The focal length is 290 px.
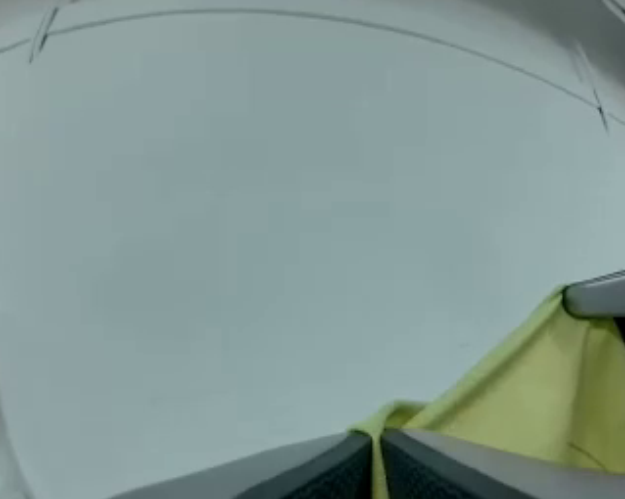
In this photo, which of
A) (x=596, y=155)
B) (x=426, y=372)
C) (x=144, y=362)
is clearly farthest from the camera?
(x=596, y=155)

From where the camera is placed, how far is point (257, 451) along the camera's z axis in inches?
23.63

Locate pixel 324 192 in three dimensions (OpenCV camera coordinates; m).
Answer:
(0.028, -0.144, 0.751)

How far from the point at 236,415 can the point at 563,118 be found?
1.674 meters

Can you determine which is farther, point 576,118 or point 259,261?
point 576,118

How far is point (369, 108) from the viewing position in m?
0.822

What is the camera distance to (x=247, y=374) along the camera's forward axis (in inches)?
25.12

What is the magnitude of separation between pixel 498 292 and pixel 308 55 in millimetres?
915

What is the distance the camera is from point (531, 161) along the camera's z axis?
2.966 ft

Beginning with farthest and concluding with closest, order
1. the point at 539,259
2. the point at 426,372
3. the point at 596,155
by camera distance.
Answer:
1. the point at 596,155
2. the point at 539,259
3. the point at 426,372

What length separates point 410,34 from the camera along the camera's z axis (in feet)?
3.026

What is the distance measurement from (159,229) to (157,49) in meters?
0.546

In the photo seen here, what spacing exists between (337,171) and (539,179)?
774 millimetres

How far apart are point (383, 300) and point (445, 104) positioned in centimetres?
68.4

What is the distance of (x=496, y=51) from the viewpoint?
100.0cm

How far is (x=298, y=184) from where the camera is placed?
74.4 cm

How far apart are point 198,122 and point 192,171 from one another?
138 millimetres

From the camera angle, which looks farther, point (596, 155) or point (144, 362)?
point (596, 155)

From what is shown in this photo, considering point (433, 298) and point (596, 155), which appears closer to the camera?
point (433, 298)

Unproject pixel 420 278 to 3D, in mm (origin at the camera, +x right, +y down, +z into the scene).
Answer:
(284, 75, 743)

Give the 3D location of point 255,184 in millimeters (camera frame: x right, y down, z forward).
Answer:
(-139, -158, 728)

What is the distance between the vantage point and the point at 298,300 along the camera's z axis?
0.689 m

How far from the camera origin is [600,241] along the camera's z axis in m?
0.913
